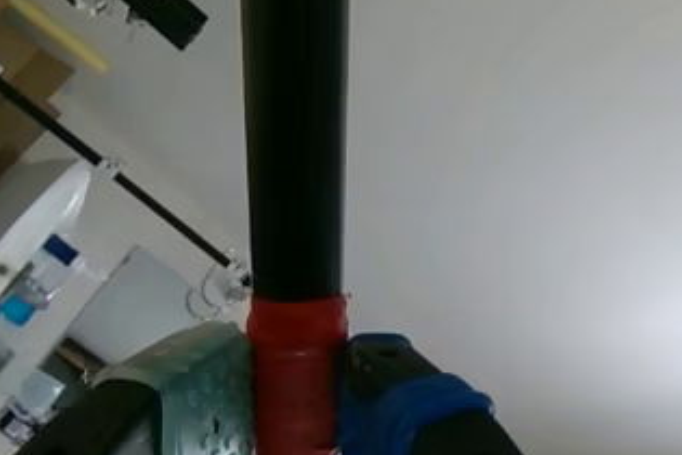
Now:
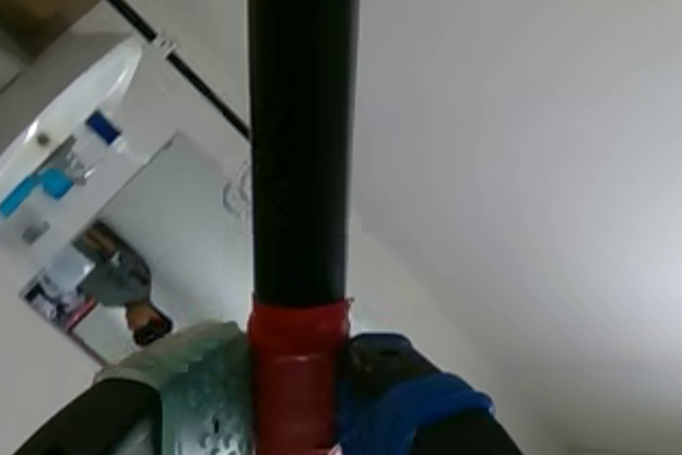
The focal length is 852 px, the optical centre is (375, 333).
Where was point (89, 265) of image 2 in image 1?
[60, 386]
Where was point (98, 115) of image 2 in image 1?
[54, 239]
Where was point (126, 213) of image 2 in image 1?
[92, 330]
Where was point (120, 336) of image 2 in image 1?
hidden
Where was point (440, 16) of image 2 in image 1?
[373, 109]
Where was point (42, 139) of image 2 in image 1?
[0, 269]
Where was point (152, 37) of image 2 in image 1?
[98, 161]
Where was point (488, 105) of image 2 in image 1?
[430, 187]
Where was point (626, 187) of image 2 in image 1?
[573, 250]
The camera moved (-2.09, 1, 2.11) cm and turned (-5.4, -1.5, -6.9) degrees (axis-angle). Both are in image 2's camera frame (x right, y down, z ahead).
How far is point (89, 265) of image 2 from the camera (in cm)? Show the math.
Match in image 1: (60, 386)
Lens distortion: small
With the camera's turn undone = (60, 386) rotated by (5.4, 1.5, 6.9) degrees = (86, 269)
Disparity in y = 269 - 265 = 4 px, too small to triangulate
Depth ≈ 225.2 cm
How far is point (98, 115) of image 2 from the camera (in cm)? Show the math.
Match in image 1: (54, 239)
Lens distortion: small
With the camera's turn undone = (54, 239) rotated by (5.4, 1.5, 6.9) degrees = (92, 121)
Disparity in x = 92 - 98 = -6 px, too small to triangulate
Depth ≈ 219.6 cm
